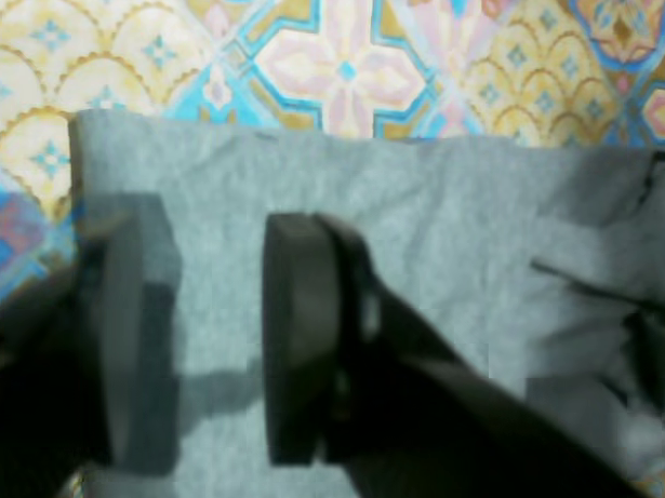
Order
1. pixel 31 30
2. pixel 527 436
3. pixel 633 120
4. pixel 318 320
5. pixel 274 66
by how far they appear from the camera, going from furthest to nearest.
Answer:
pixel 633 120
pixel 274 66
pixel 31 30
pixel 318 320
pixel 527 436

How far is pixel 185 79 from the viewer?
216mm

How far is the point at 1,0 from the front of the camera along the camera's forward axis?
0.592 feet

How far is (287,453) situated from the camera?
0.097 m

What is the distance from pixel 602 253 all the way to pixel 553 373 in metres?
0.068

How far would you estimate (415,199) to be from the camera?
10.58 inches

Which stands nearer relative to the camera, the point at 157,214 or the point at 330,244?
the point at 330,244

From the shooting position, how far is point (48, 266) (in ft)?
0.598

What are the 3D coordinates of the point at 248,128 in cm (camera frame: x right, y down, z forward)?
(-3.3, -4.6, 22.8)

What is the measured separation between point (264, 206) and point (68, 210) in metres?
0.074

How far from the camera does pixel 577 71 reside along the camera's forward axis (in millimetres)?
348

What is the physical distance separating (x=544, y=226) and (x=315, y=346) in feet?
0.818

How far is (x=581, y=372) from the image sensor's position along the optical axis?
32.7cm

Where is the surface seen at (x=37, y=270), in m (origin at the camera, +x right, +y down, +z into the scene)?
(-0.097, 0.007, 0.180)

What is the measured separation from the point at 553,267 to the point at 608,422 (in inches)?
3.65

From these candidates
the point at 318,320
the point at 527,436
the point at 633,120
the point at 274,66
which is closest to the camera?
the point at 527,436

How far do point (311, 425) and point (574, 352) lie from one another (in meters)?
0.259

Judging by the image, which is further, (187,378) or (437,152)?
(437,152)

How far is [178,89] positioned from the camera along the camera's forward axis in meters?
0.214

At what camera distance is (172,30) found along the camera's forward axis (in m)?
0.214

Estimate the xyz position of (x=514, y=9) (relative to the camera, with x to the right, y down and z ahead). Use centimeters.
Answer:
(8.7, -11.8, 32.1)

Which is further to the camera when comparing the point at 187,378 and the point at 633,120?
the point at 633,120

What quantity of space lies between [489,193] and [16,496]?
0.257 metres
